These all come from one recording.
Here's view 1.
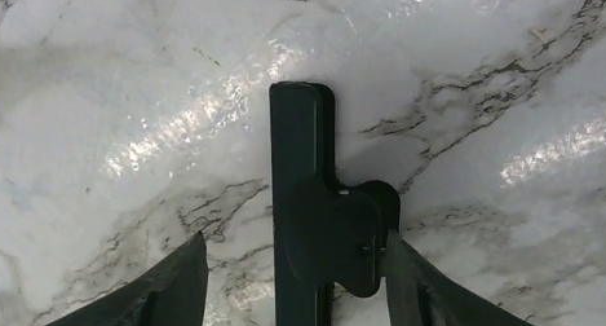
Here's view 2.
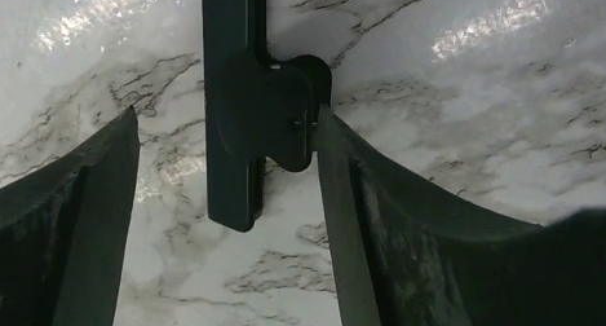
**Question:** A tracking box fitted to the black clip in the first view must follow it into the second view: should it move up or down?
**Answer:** Up.

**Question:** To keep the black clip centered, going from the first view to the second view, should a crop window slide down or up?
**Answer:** Up.

